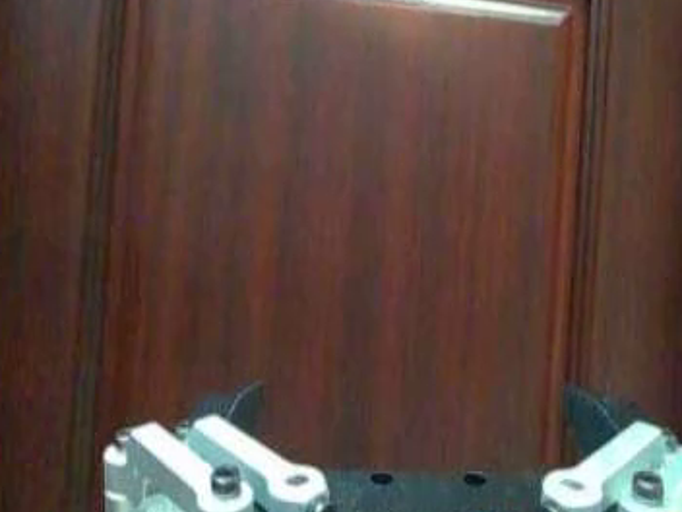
**Which of the two, the point at x=388, y=485 or the point at x=47, y=138, is further from the camera? Tell me briefly.**
The point at x=47, y=138 sits farther back.

**Distance of the point at x=43, y=68 from the lens? Tell me briefly.**
It's 56 cm away.

**Can you tell me which is farther away, the point at x=659, y=70 or the point at x=148, y=495? Tell me briefly.**
That would be the point at x=659, y=70.

**How far from the camera would you say the point at x=537, y=416 is? Tell me briefly.**
Depth: 58 cm.

**The point at x=43, y=68 is how far from the point at x=47, y=138? Tell me briefly.**
Roughly 5 cm in a straight line.

**Please report the distance between the lens and the point at x=121, y=377. Tell me briefly.**
Roughly 58 cm from the viewpoint.

**How much distance lies between the point at x=659, y=70 and the point at x=121, y=377, point to point? Tell me briefly.**
Estimated: 53 cm.

**What's the straight distance from the point at x=537, y=416 over to the point at x=388, y=485? Tell me briefly.**
Estimated: 48 cm.

